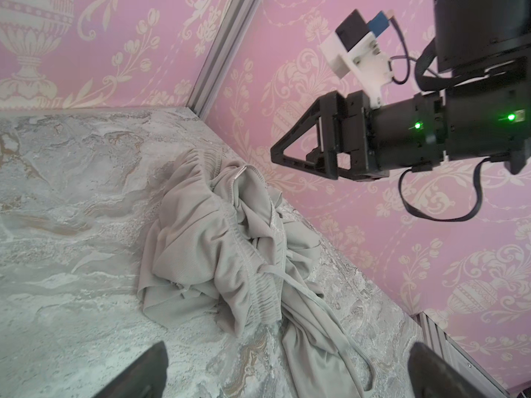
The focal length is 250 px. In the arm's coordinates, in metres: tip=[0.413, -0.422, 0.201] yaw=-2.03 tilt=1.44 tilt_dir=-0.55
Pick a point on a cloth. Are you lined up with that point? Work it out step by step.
Cloth: pixel (228, 257)
Going straight down, the gripper lands: below the picture
Gap right in the picture ≈ 0.003 m
Gap up in the picture ≈ 0.142 m
Picture right, in the arm's axes = (cos(yaw), sin(yaw)) = (cos(-2.03), sin(-2.03)) = (-0.443, -0.896)
Picture up, in the arm's axes = (-sin(yaw), cos(yaw)) = (0.896, -0.443)
Move = gap right × picture right + gap up × picture up = 0.003 × (-0.443, -0.896) + 0.142 × (0.896, -0.443) = (0.126, -0.066) m
New position = tip + move = (0.413, -0.422) + (0.126, -0.066) = (0.539, -0.488) m
Distance to move = √(0.126² + (-0.066)²) = 0.142 m
Lined up (within 0.02 m)? 0.142 ≥ 0.02, so no
